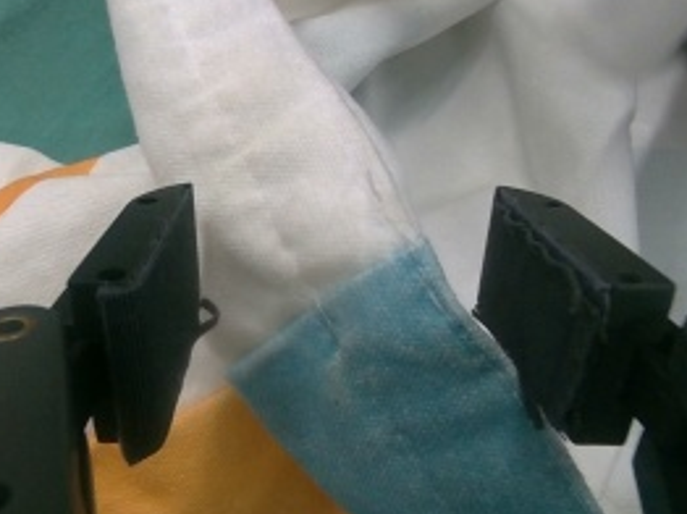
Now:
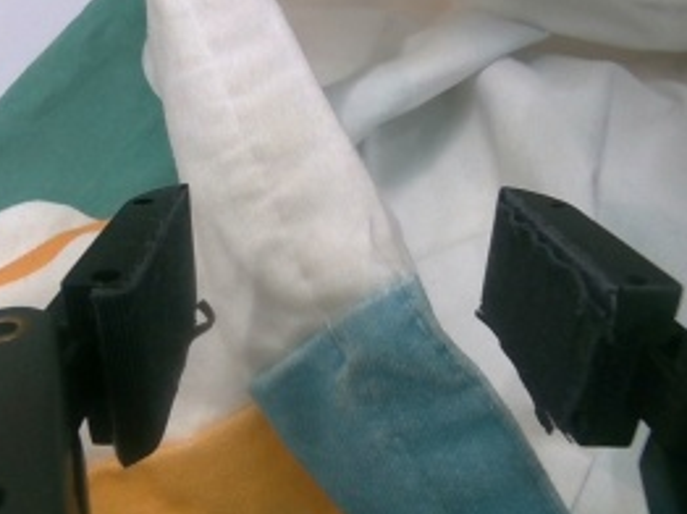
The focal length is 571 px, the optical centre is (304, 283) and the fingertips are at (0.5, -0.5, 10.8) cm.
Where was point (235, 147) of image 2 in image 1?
[196, 95]
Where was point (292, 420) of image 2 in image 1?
[277, 413]
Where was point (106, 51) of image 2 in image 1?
out of view
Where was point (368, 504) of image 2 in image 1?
[367, 507]
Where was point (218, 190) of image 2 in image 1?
[177, 145]
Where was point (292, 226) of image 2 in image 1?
[269, 187]
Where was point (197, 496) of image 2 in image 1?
[176, 483]
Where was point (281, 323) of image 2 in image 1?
[260, 302]
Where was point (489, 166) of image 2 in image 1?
[506, 109]
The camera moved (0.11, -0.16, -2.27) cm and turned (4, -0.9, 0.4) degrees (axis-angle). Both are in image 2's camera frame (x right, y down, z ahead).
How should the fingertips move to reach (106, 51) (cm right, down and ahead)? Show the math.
Match in image 1: out of view, so can't triangulate
Depth ≈ 22.9 cm
Right of the camera = (x − centre x) × depth / focal length = (106 − 304) × 22.9 / 571 = -7.9 cm
Down from the camera = (y − centre y) × depth / focal length = (51 − 283) × 22.9 / 571 = -9.3 cm
From the fingertips = (right, down, depth) − fingertips = (-7.9, -9.3, 22.9) − (0.5, -0.5, 10.8) = (-8.4, -8.8, 12.1) cm
Between the fingers? no
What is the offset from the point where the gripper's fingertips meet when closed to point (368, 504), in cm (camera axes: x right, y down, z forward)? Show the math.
Match in image 1: (367, 507)
Lens distortion: small
Corrected for the turn = (367, 507) rotated by (-4, 0.9, -0.4) degrees = (380, 554)
Disparity in y = 554 − 504 = 50 px
Pixels from centre = 554 − 283 = 271 px
Depth = (focal length × move down − pixels from centre × move ahead) / disparity = (571 × (-0.16) − 271 × (-2.27)) / 50 = (-91.36 − (-615.17)) / 50 = 523.81 / 50 = 10.5 cm
Right of the camera = (x − centre x) × depth / focal length = (368 − 304) × 10.5 / 571 = 1.2 cm
Down from the camera = (y − centre y) × depth / focal length = (504 − 283) × 10.5 / 571 = 4.1 cm
From the fingertips = (right, down, depth) − fingertips = (1.2, 4.1, 10.5) − (0.5, -0.5, 10.8) = (0.7, 4.6, -0.3) cm
Between the fingers? no
